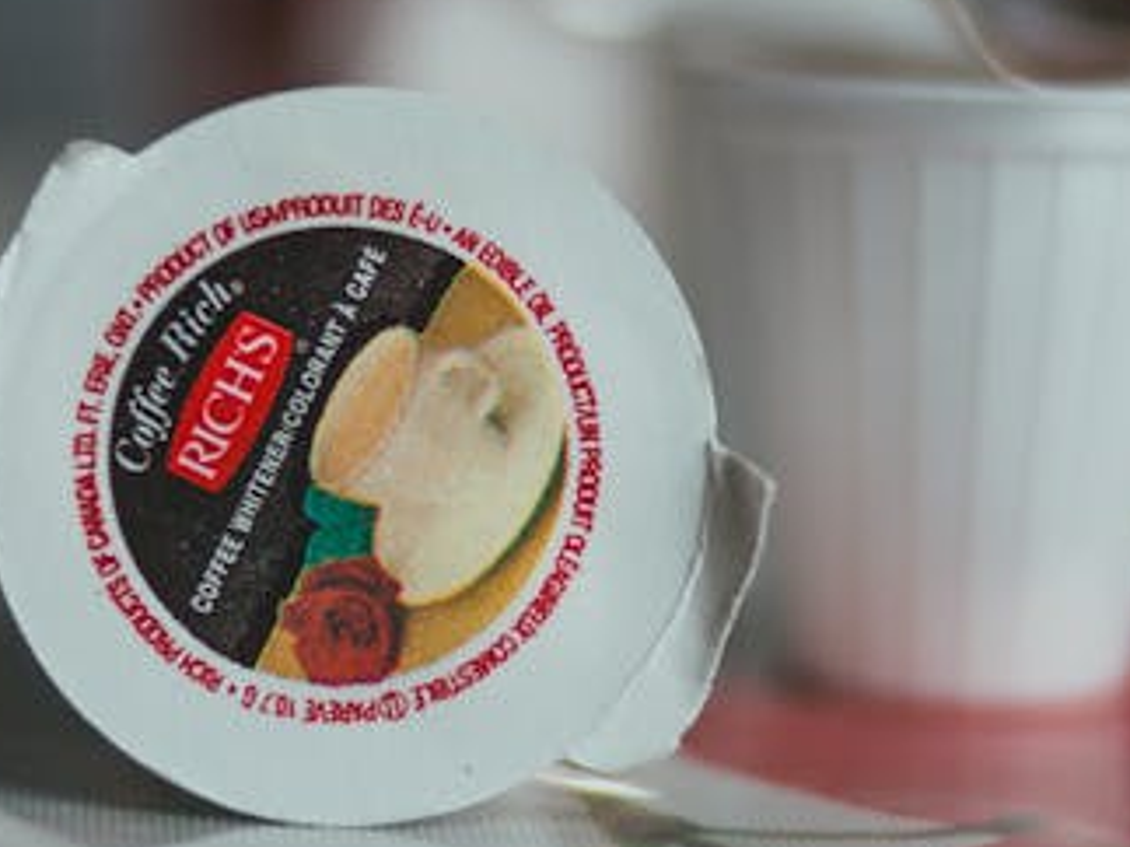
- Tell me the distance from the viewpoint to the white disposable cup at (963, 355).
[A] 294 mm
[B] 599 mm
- A
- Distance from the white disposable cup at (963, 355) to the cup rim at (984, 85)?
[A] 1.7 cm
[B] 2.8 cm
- A
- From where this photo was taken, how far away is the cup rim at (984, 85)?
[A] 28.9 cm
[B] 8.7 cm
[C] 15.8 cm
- A
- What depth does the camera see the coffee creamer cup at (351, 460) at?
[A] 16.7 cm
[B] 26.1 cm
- B
